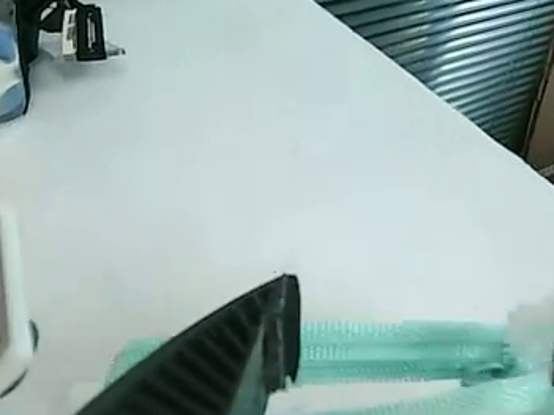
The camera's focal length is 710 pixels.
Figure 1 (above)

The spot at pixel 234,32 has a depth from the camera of 65.1 cm.
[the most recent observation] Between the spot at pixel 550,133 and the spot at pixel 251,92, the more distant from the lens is the spot at pixel 550,133.
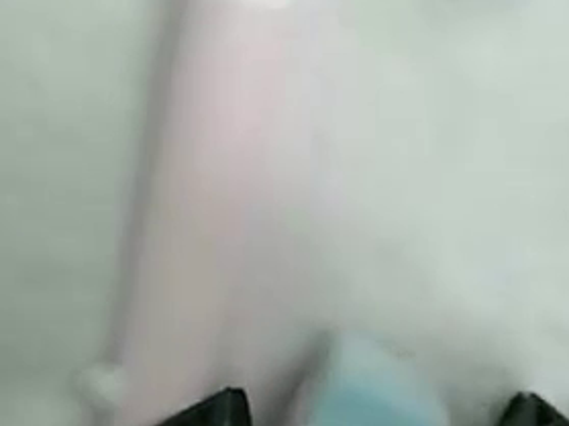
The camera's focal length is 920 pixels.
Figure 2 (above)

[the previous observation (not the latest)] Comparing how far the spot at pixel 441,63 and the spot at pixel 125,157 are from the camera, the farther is the spot at pixel 441,63.
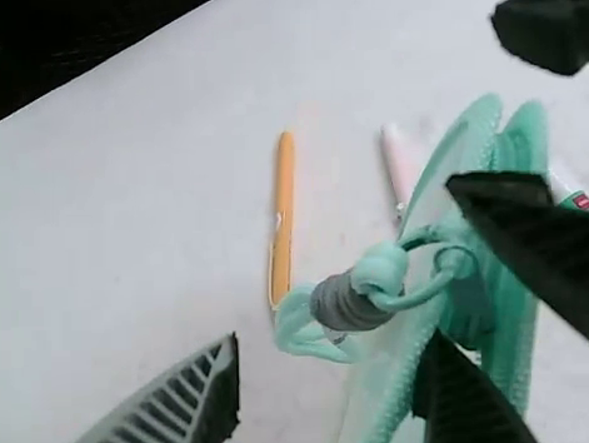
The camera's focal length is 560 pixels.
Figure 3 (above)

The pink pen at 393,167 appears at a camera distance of 35.8 cm.
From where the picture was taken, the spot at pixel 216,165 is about 38.7 cm away.
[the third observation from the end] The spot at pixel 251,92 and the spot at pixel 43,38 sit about 16.7 cm from each other.
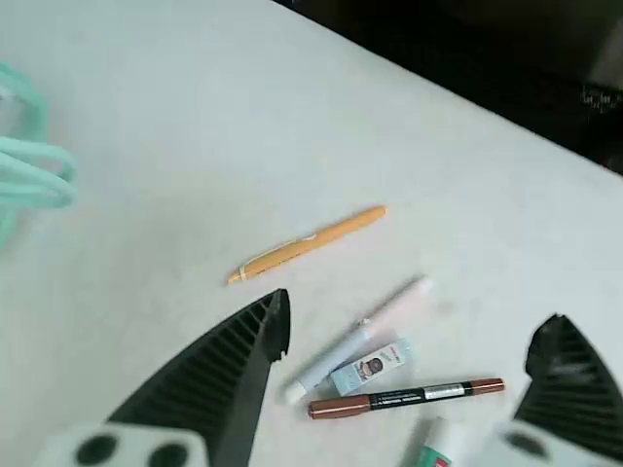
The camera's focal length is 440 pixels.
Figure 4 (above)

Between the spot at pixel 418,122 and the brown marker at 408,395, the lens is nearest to the brown marker at 408,395.
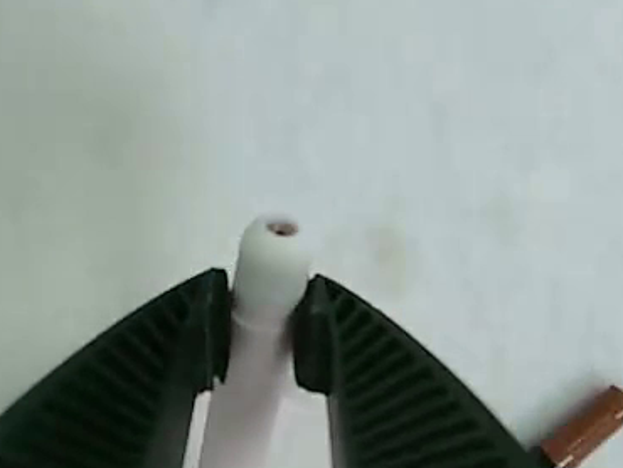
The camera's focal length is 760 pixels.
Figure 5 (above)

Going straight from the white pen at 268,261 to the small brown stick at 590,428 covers 11.4 cm.
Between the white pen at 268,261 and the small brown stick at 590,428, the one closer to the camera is the white pen.
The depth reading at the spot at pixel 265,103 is 20.3 cm.
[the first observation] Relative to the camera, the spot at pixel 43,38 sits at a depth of 57.7 cm.
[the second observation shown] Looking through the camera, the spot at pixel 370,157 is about 11.6 cm away.
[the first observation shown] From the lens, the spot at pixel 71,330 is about 40.7 cm away.
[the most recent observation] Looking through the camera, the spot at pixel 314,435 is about 20.9 cm away.
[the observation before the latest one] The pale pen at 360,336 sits 31.5 cm from the camera.
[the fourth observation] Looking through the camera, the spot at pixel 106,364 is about 29.6 cm away.
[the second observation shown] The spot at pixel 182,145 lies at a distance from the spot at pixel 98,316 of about 2.7 cm.
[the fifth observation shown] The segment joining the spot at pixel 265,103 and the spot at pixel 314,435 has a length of 9.0 cm.
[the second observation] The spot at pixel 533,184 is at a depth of 11.6 cm.
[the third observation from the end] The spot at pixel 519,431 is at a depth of 9.1 cm.
